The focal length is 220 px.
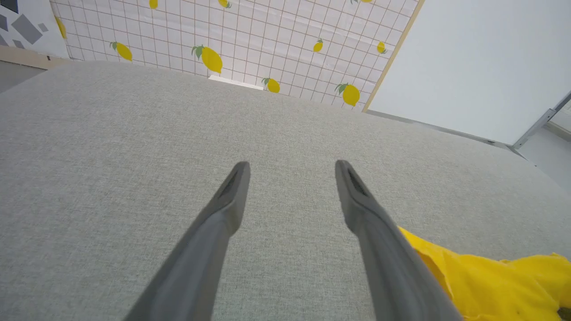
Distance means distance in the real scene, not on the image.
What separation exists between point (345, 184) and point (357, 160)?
0.224 meters

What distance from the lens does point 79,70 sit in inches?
13.11

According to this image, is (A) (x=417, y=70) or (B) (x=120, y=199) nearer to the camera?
(B) (x=120, y=199)

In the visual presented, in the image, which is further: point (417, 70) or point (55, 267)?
point (417, 70)

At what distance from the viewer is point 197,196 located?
0.659 feet

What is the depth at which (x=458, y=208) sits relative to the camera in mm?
276

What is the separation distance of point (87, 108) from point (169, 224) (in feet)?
0.670

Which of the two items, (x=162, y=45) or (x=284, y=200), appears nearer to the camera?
(x=284, y=200)

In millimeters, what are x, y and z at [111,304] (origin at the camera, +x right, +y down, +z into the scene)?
(-113, 99, 133)

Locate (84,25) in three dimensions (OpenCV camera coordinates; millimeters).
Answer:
(-739, -469, 754)

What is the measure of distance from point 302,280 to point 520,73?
155.4cm

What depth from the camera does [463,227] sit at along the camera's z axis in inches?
9.99

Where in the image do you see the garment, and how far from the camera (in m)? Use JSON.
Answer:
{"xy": [490, 276], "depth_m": 0.163}

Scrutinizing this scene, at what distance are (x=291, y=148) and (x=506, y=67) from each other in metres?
1.382

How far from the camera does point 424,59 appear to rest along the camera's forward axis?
39.63 inches

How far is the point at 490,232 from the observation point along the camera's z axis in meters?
0.259

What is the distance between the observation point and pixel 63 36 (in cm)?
77.8

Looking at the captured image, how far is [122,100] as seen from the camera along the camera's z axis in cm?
28.5
